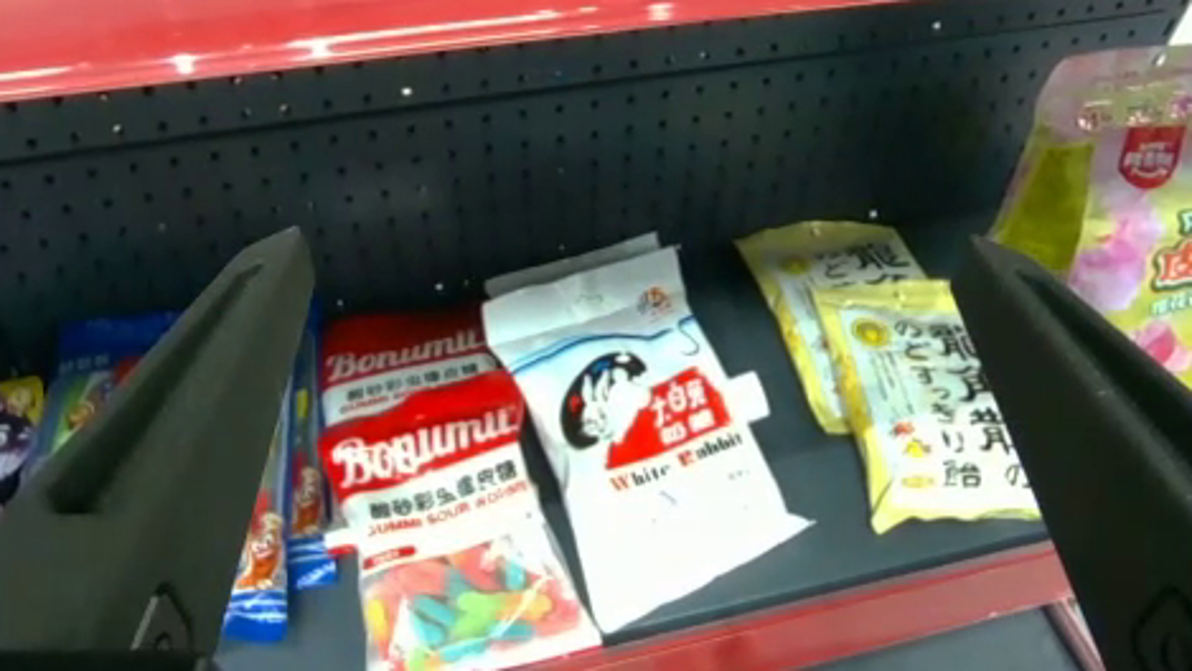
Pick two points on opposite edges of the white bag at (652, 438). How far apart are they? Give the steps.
Physical size ~ 21.4 cm
Edges: (587, 269), (709, 582)
Apparent size = sqrt((709 - 587)**2 + (582 - 269)**2) = 336 px
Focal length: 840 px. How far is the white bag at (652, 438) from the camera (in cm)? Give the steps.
Distance = focal length * physical size / apparent size = 840 * 21.4 / 336 = 53.5 cm
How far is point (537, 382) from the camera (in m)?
0.529
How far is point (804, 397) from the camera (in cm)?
57.8
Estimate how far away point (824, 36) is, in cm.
58.6
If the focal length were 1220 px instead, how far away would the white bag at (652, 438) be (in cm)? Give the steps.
Distance = focal length * physical size / apparent size = 1220 * 21.4 / 336 = 77.7 cm
